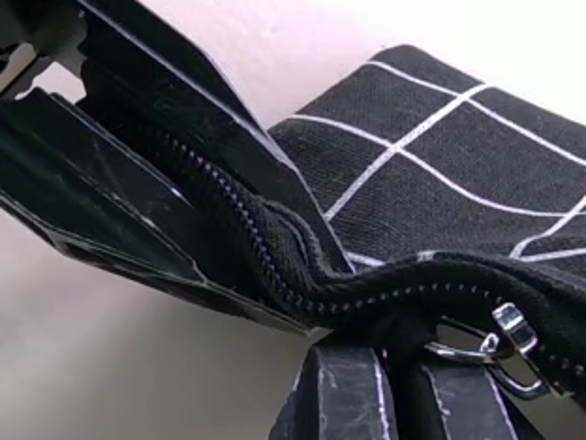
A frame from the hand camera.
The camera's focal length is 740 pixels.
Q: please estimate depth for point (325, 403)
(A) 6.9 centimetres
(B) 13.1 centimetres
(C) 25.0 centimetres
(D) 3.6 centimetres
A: A
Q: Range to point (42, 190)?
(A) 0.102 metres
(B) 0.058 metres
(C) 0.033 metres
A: A
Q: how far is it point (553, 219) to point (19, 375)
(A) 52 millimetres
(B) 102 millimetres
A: B
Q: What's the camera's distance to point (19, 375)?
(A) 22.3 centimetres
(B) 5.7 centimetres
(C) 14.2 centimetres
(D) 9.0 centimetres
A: C
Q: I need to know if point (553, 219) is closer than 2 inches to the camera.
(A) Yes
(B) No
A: B
